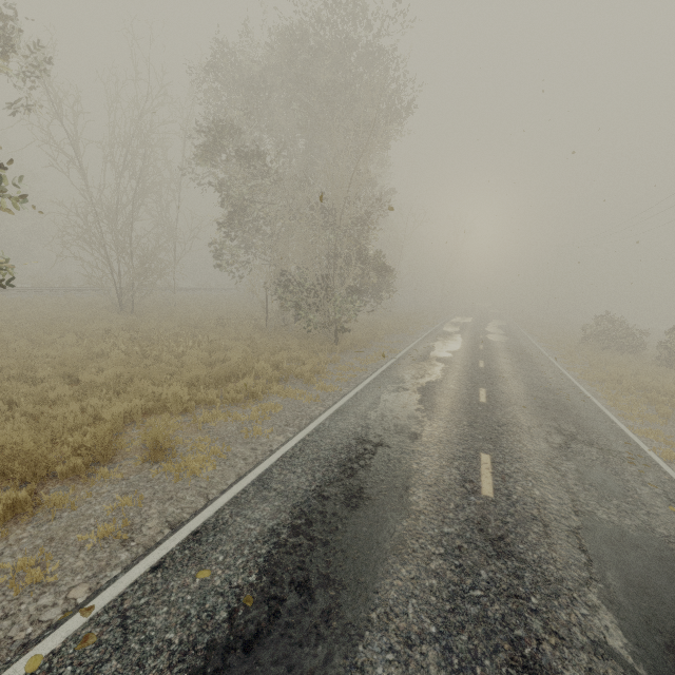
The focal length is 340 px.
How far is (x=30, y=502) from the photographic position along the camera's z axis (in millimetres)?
4625

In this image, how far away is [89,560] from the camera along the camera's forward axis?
3957 millimetres

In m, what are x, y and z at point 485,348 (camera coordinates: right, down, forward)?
(8.49, 0.63, 19.33)

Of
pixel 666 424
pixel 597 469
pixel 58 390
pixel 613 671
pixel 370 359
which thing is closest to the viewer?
pixel 613 671

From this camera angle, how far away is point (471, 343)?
20.8 metres

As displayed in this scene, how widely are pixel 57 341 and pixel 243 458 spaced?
10.8m

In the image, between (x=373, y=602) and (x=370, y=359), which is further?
(x=370, y=359)

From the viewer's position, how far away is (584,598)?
3721mm

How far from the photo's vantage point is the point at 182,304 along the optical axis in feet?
90.4

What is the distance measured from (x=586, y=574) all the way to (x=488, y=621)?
165cm

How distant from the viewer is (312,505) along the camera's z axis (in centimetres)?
490

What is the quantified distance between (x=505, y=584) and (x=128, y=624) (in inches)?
153

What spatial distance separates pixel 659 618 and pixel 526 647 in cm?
171

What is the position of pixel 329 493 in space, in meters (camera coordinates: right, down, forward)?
(-0.12, 2.40, 5.21)

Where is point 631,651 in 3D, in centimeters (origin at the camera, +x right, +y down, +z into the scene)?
(279, 298, 320)

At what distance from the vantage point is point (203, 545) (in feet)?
13.4

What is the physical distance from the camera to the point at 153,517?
4715 millimetres

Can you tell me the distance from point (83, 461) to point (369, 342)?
15142 millimetres

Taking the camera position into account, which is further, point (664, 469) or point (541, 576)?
point (664, 469)

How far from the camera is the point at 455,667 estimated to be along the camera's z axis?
2.92 m

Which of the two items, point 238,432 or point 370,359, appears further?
point 370,359

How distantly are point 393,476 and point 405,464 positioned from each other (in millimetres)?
485

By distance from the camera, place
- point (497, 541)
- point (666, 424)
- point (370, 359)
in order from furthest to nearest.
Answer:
point (370, 359), point (666, 424), point (497, 541)
